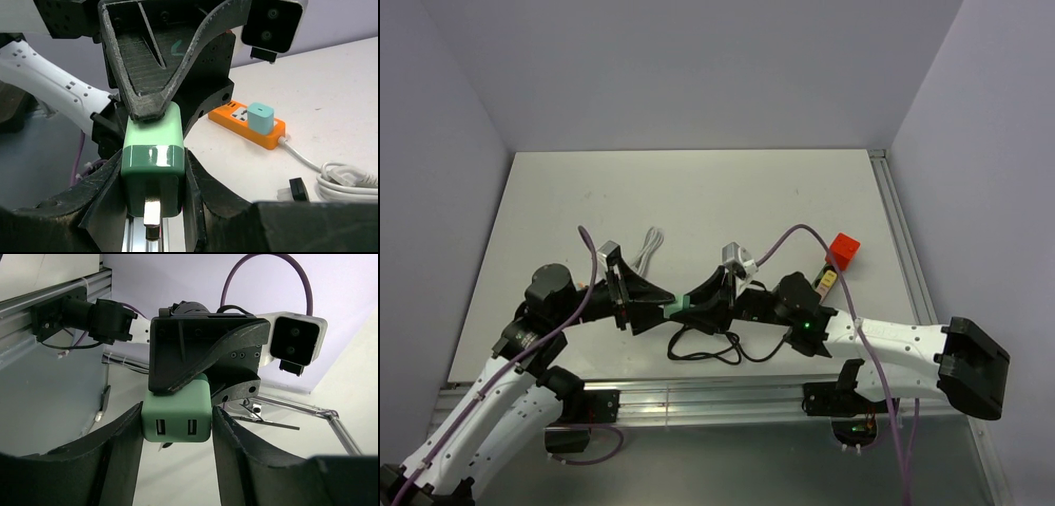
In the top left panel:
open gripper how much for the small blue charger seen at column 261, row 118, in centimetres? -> About 4.3 centimetres.
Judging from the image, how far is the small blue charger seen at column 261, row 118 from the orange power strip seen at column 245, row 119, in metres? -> Approximately 0.061 metres.
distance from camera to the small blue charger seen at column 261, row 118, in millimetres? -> The depth is 443 millimetres.
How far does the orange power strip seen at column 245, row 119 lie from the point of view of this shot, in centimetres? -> The orange power strip seen at column 245, row 119 sits about 50.3 centimetres away.
